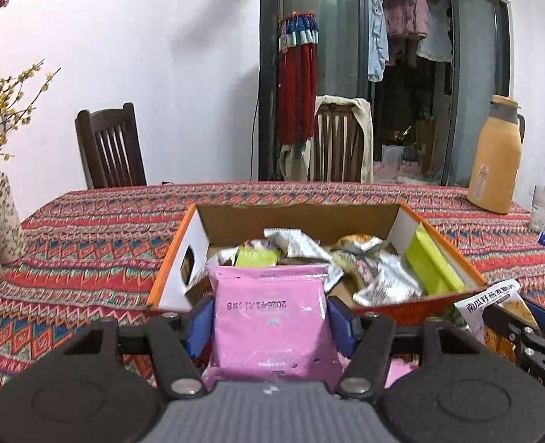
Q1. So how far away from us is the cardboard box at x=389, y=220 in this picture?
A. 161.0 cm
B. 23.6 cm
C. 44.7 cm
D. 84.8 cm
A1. C

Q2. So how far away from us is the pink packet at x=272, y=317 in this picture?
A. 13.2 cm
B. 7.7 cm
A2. A

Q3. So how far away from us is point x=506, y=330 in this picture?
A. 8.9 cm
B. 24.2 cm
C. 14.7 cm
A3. C

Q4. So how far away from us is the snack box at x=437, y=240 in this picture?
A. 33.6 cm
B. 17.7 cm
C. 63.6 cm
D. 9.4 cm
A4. A

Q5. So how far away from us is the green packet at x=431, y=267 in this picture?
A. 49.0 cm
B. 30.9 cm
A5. B

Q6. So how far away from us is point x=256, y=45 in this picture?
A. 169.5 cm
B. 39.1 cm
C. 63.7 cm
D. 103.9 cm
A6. A

